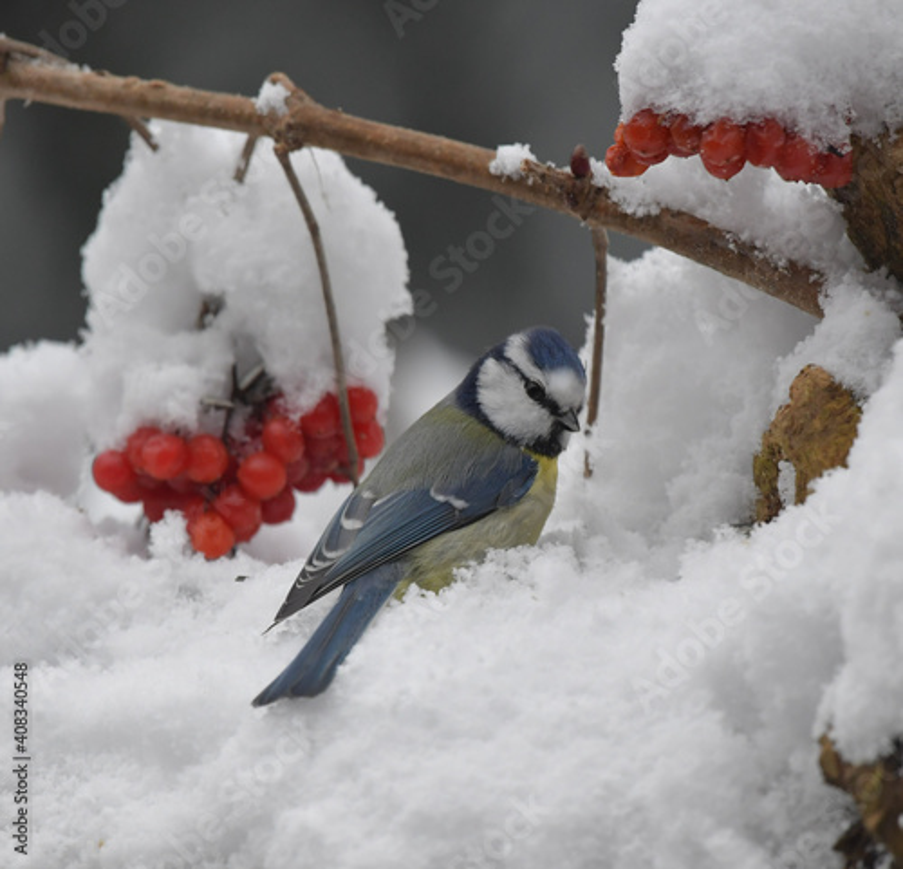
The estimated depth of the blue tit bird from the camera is 37.3 cm.
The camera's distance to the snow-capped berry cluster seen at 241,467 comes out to 37.2 cm.
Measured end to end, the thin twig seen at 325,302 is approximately 7.5 cm.
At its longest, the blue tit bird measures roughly 11.4 cm.
